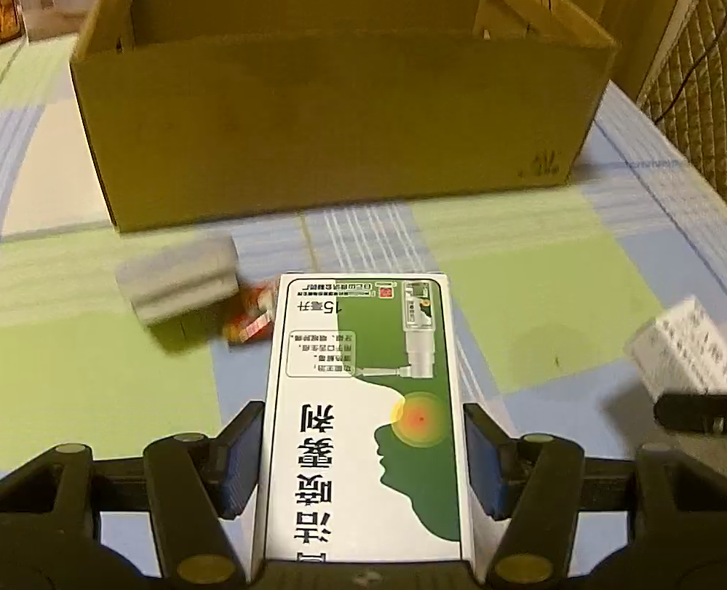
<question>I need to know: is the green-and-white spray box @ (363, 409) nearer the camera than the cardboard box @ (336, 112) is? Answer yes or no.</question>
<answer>Yes.</answer>
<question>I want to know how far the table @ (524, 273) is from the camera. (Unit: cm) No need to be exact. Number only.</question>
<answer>34</answer>
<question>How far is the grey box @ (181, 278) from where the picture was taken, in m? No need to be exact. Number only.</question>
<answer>0.25</answer>
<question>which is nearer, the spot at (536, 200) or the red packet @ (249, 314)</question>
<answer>red packet @ (249, 314)</answer>
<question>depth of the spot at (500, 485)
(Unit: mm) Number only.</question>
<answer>100</answer>
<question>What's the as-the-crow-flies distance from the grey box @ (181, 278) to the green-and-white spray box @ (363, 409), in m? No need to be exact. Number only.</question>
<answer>0.14</answer>
